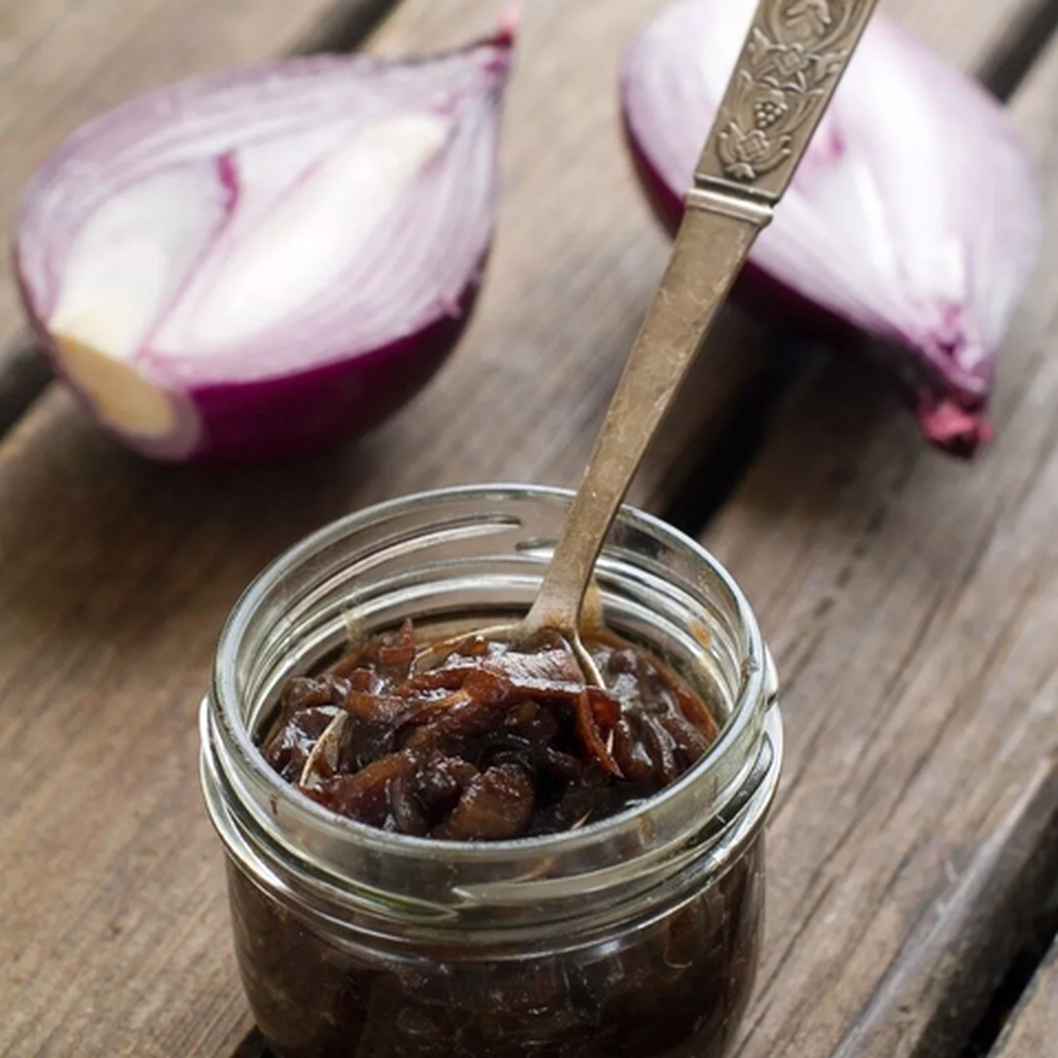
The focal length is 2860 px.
- Jaw opening for the halved red onion at pixel (267, 247)? [mm] Use a full sentence.
- In reality, the halved red onion at pixel (267, 247) is 60 millimetres wide.
- Report the longest visible dimension of the jar rim. [mm] Use a full sentence.
- Based on the photo, the length of the jar rim is estimated at 64 millimetres.
- Which sits further from the lens, the halved red onion at pixel (267, 247) or the jar rim? Use a full sentence.
- Comparing the halved red onion at pixel (267, 247) and the jar rim, the more distant object is the halved red onion.
